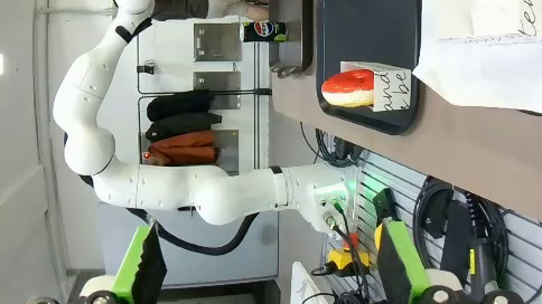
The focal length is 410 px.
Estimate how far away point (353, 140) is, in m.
0.685
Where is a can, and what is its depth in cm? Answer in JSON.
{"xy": [255, 31], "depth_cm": 98.0}
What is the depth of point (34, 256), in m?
3.165
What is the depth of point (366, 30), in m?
0.621
